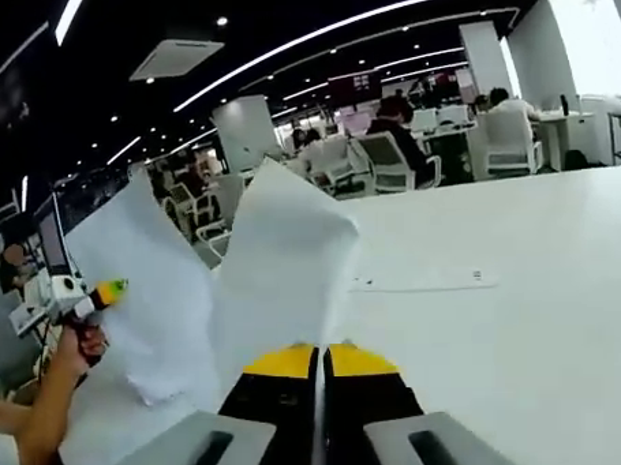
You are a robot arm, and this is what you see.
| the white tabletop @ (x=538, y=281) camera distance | 340 mm |
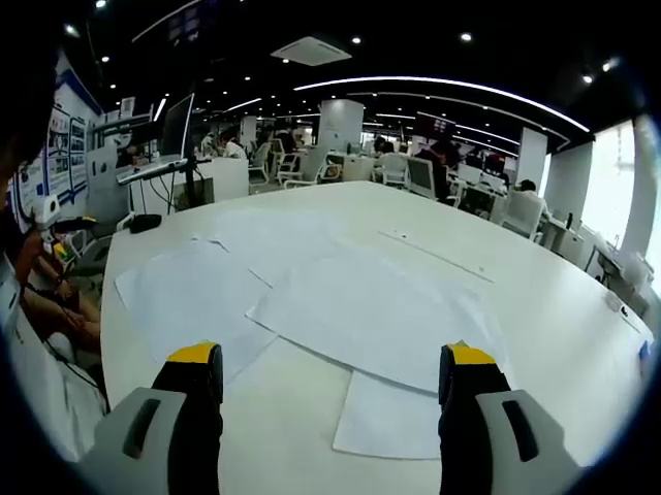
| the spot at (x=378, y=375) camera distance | 182 mm |
